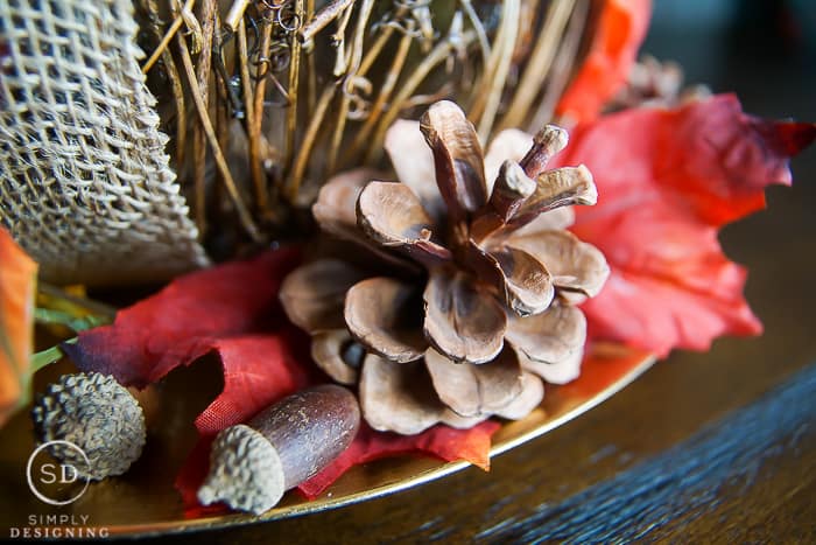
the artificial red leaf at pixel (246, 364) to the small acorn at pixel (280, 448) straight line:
22 mm
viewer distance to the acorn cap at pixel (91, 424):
179 mm
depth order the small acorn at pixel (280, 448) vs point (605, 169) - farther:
point (605, 169)
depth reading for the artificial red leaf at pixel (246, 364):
194 mm
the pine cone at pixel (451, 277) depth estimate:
195 mm
